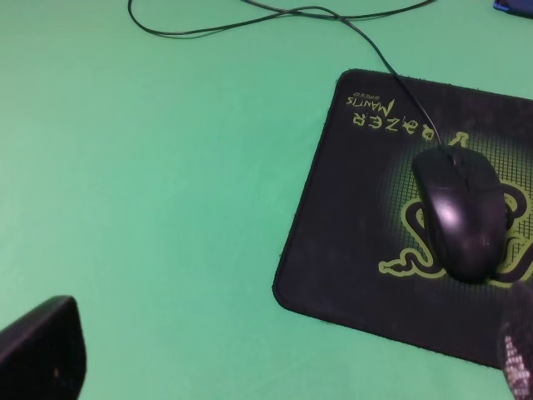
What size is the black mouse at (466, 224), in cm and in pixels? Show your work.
Real size ~ 11.0 cm
Endpoints: (449, 146), (480, 282)
Size in the image = sqrt((480 - 449)**2 + (282 - 146)**2) = 139 px
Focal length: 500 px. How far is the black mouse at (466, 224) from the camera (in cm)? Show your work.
Distance from the camera = focal length * real size / size in the image = 500 * 11.0 / 139 = 39.6 cm
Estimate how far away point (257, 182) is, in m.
0.422
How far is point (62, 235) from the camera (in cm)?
40.1
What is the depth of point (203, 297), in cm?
37.0
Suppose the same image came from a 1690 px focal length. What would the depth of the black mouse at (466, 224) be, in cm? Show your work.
Distance from the camera = focal length * real size / size in the image = 1690 * 11.0 / 139 = 133.7 cm
